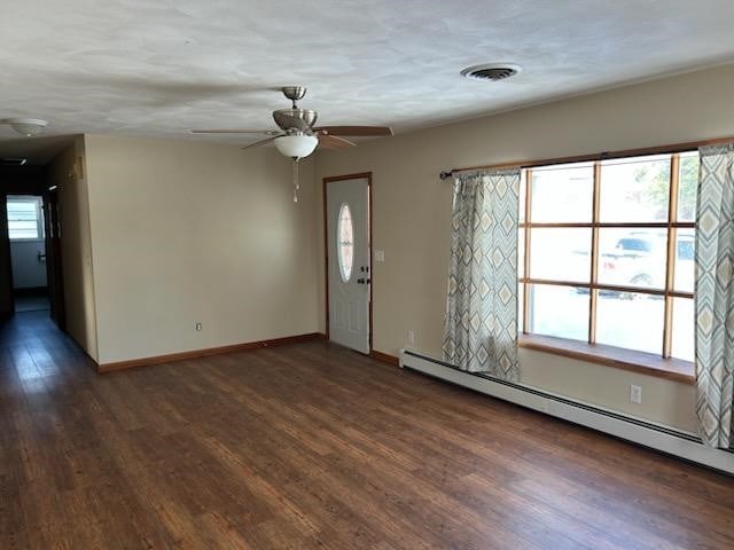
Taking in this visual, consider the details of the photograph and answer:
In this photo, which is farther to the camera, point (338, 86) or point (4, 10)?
point (338, 86)

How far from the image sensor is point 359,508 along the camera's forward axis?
287 cm

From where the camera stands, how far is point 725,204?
9.91 ft

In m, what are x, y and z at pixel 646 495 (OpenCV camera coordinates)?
(1.56, 1.23, 2.96)

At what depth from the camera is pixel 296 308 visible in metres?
6.73

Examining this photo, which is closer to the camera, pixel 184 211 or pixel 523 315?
pixel 523 315

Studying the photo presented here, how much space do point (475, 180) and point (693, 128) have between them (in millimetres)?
1650

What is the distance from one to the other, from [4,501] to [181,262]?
10.5 ft

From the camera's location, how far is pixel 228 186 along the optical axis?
609 cm

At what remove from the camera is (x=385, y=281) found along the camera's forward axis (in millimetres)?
5742

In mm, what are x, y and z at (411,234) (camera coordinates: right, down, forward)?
(445, -411, 5344)

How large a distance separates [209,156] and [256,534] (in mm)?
4382

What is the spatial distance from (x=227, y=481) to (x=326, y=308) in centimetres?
372

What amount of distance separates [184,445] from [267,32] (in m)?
2.76

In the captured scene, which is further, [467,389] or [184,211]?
[184,211]

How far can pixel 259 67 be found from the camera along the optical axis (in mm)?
2893

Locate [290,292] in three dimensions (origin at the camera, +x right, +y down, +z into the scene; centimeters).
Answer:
(-96, 22, 668)

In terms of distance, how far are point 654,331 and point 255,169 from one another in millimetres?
4518

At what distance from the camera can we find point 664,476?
3160 millimetres

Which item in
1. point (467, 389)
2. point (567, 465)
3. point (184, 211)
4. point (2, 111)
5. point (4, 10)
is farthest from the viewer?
point (184, 211)

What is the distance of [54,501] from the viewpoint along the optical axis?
2971mm

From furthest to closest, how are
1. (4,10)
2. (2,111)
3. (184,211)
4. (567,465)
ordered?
(184,211)
(2,111)
(567,465)
(4,10)

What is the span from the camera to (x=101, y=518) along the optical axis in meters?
2.80
